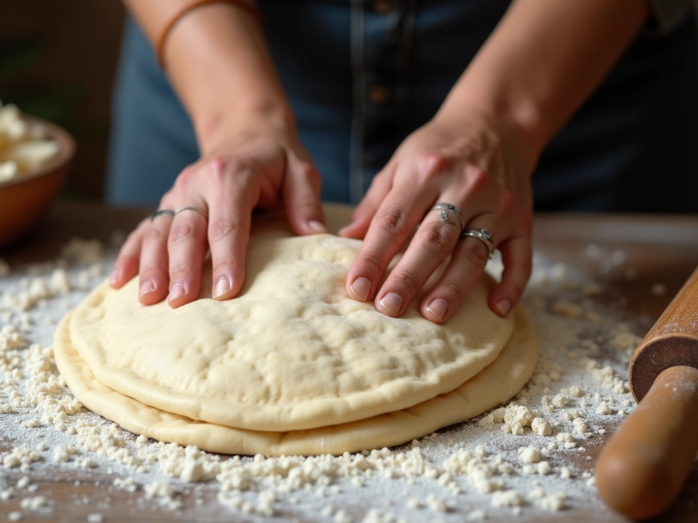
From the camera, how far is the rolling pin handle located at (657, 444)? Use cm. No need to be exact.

63

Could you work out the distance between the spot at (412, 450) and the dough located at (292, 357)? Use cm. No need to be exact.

9

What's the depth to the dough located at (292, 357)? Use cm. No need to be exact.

73

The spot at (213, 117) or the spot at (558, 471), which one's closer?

spot at (558, 471)

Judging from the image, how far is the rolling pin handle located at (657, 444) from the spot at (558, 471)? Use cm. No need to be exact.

8

